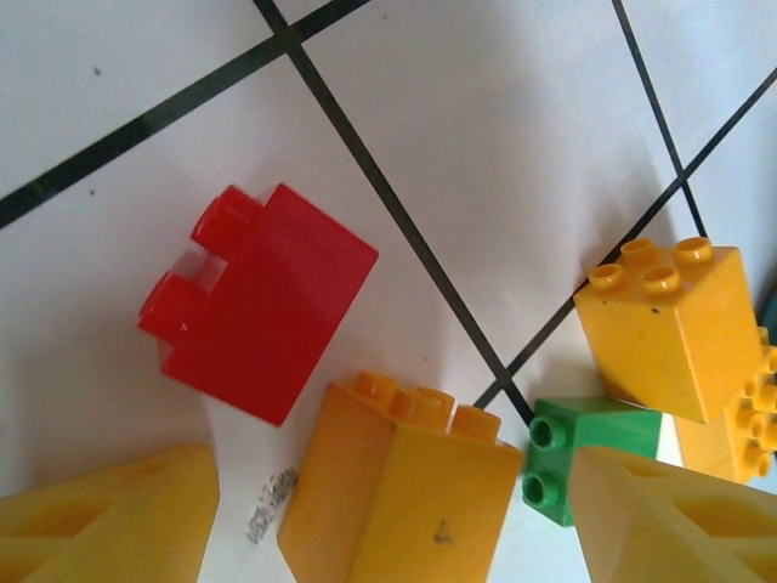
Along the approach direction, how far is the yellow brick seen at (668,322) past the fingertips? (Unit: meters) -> 0.037 meters along the approach axis.
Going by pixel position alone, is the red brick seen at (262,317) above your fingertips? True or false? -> True.
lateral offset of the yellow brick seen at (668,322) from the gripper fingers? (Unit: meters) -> Just about 0.070 meters right.
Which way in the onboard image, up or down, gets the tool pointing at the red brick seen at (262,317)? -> Up, in its own frame.
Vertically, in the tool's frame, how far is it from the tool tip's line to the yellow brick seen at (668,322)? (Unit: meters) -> Shift 0.012 meters up to line up.
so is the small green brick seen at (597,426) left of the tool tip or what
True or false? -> False
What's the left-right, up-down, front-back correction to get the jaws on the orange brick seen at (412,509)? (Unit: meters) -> That's 0.003 meters right, 0.001 meters down and 0.009 meters back.
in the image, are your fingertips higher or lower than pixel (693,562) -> The fingertips are higher in the image.
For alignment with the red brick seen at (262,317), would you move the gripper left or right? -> My answer: left.
